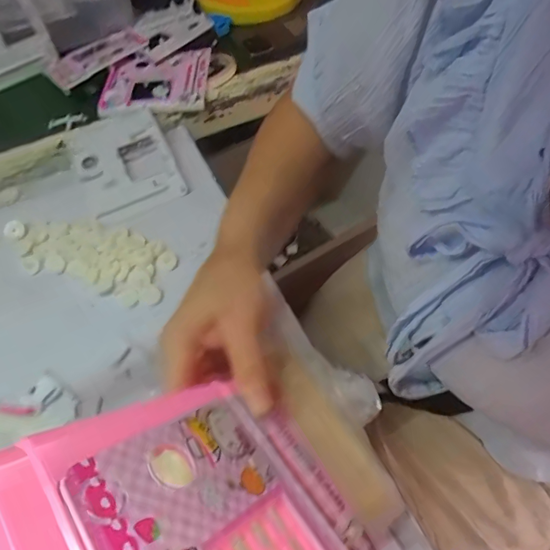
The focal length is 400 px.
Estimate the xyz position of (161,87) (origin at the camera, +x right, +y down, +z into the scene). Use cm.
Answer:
(-16.0, -26.4, 56.6)

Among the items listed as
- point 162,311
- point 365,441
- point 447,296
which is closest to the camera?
point 447,296

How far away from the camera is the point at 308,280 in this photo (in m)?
0.72

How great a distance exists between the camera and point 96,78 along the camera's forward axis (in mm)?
578

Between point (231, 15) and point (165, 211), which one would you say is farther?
point (231, 15)

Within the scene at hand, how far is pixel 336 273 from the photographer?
55.9 cm

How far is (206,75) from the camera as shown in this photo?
556 millimetres

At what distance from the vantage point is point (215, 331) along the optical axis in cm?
25.9

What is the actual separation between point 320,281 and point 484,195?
50.1 centimetres

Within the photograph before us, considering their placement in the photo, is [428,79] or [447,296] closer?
[428,79]

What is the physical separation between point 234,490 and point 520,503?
0.32 m

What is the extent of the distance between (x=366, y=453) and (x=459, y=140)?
0.23 metres

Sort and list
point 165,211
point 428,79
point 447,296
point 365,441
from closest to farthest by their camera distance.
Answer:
point 428,79 < point 447,296 < point 365,441 < point 165,211

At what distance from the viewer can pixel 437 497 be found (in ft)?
1.22

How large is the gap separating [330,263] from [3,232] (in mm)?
496

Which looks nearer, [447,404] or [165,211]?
[447,404]

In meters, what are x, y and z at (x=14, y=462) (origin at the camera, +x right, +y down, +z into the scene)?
(-0.093, 0.067, 0.143)

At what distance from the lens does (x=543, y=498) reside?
37.0 centimetres

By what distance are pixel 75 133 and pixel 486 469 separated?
0.61 metres

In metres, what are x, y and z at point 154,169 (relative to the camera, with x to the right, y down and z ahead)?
(-0.150, -0.132, 0.502)

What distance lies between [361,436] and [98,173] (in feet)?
1.38

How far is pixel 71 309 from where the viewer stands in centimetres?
41.3

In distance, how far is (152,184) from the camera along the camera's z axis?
485 millimetres
